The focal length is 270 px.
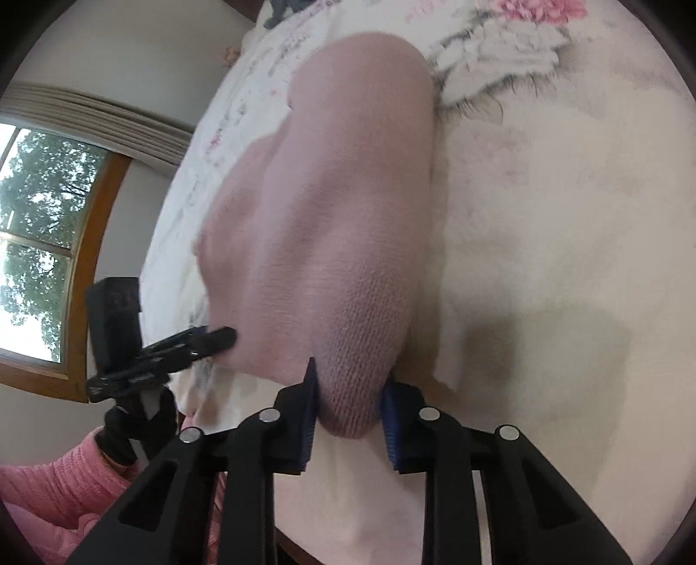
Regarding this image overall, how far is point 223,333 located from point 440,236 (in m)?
0.160

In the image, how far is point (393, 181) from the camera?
124 millimetres

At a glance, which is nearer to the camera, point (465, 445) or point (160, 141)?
point (465, 445)

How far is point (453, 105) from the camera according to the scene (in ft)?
0.509

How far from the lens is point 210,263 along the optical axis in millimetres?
204

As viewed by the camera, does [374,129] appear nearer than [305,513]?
Yes

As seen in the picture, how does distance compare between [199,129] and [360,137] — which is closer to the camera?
[360,137]

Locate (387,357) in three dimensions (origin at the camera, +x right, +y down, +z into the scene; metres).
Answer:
(0.016, 0.026, 0.109)

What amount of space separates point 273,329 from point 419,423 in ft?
0.341

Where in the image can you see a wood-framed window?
(38,244)

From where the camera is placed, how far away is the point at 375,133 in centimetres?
12.4

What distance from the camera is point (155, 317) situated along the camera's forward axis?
579 millimetres

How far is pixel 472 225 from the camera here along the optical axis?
140 millimetres

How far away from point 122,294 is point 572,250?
298 millimetres

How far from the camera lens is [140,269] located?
1.209m

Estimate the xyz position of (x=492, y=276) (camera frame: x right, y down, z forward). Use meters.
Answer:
(0.077, -0.010, 0.128)

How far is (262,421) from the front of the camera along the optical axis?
2.91 inches

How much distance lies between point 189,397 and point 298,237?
380 mm
